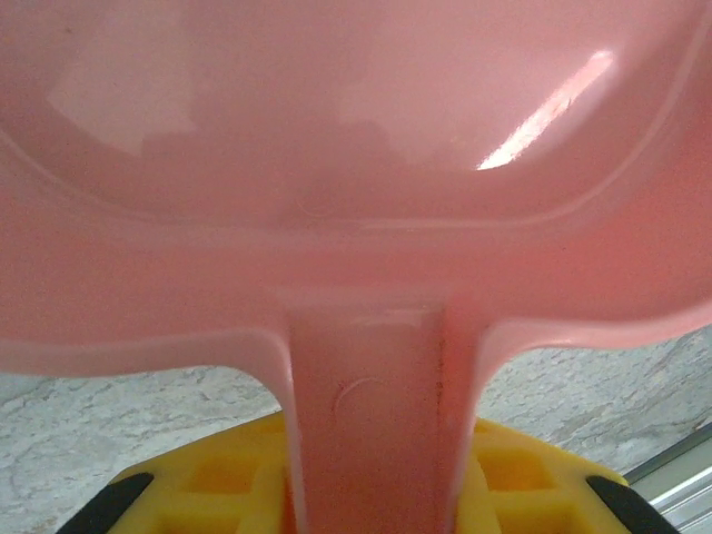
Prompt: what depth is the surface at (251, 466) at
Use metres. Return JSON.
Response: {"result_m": 0.068}

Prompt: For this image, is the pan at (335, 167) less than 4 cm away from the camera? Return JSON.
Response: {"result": false}

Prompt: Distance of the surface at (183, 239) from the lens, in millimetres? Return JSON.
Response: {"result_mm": 76}

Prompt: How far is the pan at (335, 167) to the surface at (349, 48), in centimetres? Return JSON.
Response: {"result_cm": 2.0}

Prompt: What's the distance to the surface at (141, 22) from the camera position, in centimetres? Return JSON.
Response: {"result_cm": 6.7}

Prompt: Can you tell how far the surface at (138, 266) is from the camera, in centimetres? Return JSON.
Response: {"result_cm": 6.8}

